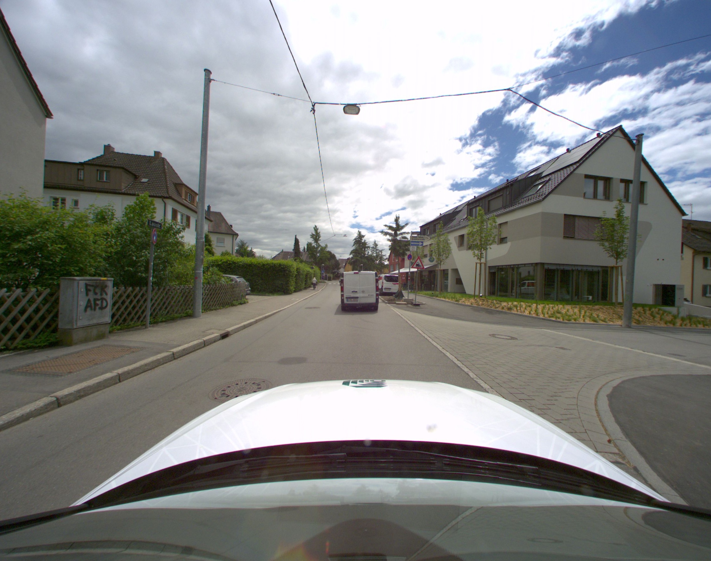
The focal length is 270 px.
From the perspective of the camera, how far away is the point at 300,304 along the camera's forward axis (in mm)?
15910

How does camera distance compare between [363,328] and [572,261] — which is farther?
[572,261]

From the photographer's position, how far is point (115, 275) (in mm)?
6679

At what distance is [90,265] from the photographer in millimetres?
5987

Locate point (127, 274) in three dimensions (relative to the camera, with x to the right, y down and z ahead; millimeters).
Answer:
(-6277, -129, 7169)

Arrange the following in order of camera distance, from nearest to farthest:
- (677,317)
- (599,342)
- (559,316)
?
1. (599,342)
2. (559,316)
3. (677,317)

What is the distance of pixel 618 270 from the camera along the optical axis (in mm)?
15783

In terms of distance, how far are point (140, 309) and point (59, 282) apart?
3221 millimetres

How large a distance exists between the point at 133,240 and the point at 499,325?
12661 millimetres

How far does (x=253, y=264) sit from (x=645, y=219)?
97.4 ft

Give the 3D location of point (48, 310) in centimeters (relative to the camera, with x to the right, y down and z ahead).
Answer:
(-603, 61, 515)

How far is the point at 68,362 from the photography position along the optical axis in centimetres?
441

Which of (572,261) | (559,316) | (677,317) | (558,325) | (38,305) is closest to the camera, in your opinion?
(38,305)

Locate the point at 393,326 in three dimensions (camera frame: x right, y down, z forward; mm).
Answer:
(1076, 1537, 8620)

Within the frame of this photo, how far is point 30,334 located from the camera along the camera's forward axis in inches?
193

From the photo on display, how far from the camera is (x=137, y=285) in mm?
7894

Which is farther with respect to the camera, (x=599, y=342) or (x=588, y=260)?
(x=588, y=260)

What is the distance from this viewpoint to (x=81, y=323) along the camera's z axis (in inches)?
208

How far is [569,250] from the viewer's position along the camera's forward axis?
18654 mm

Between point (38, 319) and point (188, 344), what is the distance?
2477 millimetres

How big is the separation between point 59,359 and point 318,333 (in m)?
5.11

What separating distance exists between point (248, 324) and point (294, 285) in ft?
47.0

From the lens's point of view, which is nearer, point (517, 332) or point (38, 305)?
point (38, 305)
